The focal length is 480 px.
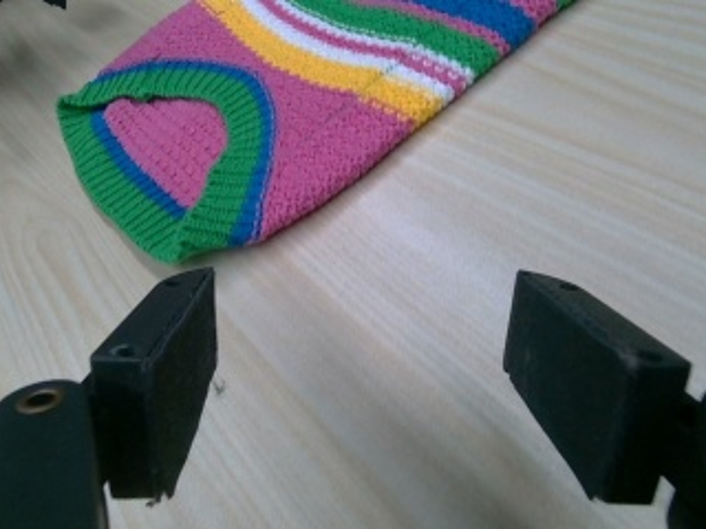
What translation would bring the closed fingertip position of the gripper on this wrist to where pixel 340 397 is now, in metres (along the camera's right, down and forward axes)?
(-0.003, 0.029, 0.021)

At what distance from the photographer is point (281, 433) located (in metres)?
0.132

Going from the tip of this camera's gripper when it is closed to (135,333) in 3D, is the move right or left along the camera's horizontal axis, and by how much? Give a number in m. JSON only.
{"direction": "left", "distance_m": 0.033}

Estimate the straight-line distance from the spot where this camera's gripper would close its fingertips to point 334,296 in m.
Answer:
0.038

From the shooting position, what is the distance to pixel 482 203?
15.7 cm

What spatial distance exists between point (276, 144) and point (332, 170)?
2.8 cm

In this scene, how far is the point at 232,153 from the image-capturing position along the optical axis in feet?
0.602

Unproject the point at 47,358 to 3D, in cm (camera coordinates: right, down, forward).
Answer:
(-10.9, 3.3, 16.1)

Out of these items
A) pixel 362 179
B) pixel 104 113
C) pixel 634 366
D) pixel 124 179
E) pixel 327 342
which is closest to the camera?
pixel 634 366

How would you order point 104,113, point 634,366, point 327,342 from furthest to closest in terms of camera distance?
point 104,113 > point 327,342 > point 634,366

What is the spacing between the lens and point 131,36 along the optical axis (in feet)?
0.873

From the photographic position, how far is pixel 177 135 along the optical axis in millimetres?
201

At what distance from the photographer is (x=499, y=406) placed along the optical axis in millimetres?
125

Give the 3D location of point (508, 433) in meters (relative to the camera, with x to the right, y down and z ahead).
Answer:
(0.038, 0.042, 0.121)

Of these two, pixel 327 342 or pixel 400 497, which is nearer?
pixel 400 497

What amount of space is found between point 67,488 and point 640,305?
0.134 metres

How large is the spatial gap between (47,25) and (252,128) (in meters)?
0.223

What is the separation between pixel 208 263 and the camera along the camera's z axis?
0.168 metres

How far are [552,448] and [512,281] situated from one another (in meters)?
0.046

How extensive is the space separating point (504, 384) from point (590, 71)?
0.393 ft

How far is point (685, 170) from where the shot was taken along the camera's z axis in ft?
0.487

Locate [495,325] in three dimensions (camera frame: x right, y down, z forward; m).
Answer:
(0.039, 0.017, 0.136)

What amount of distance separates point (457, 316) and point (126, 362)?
0.320 feet

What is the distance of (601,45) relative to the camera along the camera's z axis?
0.596 feet

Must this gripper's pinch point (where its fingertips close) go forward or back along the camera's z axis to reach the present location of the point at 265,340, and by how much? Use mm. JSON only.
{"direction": "forward", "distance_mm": 35}

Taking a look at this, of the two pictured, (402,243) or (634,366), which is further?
(402,243)

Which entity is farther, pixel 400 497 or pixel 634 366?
pixel 400 497
